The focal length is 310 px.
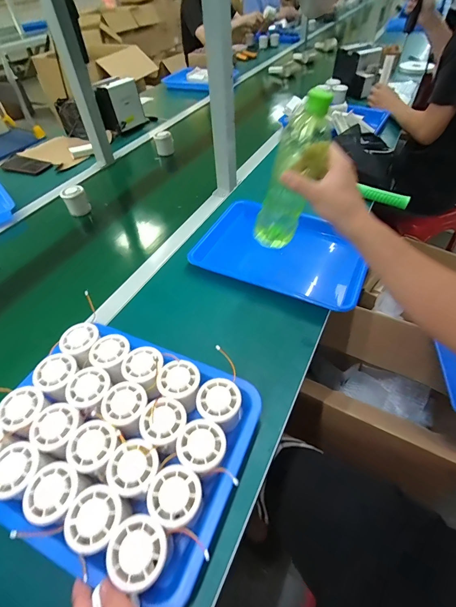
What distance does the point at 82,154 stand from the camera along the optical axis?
1.027 m

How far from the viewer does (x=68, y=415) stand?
39.8 centimetres

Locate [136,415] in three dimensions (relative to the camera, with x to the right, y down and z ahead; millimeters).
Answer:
(-115, 143, 394)

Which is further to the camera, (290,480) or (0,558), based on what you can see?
(290,480)

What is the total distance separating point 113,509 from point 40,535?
0.085 metres

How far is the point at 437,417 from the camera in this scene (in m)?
1.005

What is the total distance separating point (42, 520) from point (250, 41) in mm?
2523

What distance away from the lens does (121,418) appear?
393 mm

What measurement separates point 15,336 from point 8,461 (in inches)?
18.04

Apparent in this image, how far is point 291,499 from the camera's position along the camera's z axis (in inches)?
20.62

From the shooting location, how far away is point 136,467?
35.4 centimetres

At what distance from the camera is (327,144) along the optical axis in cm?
42.2

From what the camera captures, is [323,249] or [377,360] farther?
[377,360]

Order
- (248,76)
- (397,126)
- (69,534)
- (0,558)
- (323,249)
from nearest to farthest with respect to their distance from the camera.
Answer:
(69,534)
(0,558)
(323,249)
(397,126)
(248,76)

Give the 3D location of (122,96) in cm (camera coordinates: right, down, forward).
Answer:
(-35.9, -70.7, 106.2)

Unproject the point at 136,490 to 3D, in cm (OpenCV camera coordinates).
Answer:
(-9.8, 20.3, 33.7)

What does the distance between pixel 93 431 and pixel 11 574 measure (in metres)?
0.162

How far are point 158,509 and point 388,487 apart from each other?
0.425 metres

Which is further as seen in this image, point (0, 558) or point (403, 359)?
point (403, 359)

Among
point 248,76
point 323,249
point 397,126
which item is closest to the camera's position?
point 323,249

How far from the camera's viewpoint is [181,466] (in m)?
0.352

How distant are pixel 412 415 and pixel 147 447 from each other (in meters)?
0.986

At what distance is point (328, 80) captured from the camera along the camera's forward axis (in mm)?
1334
